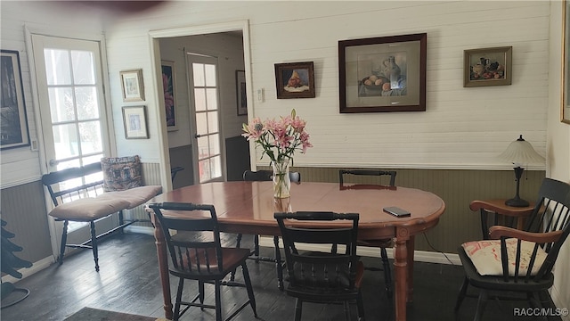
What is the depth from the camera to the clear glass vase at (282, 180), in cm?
271.9
